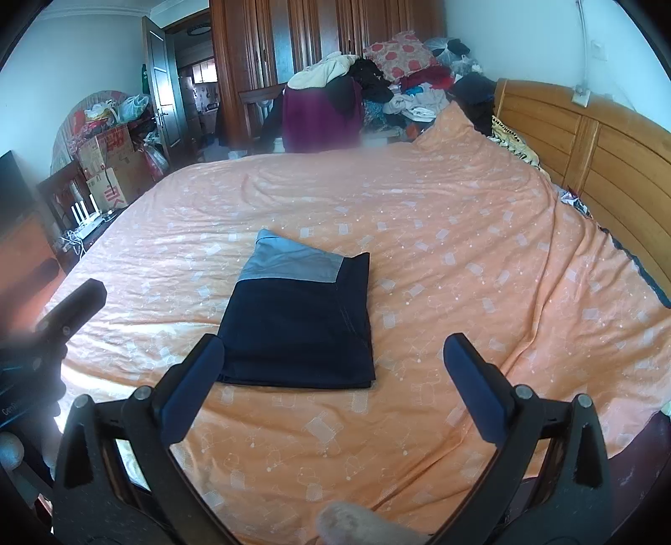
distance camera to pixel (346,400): 32.5 cm.
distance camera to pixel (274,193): 89.7 cm.
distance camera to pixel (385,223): 67.3 cm.
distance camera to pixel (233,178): 106.3 cm.
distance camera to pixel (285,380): 34.6 cm.
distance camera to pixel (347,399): 32.7 cm.
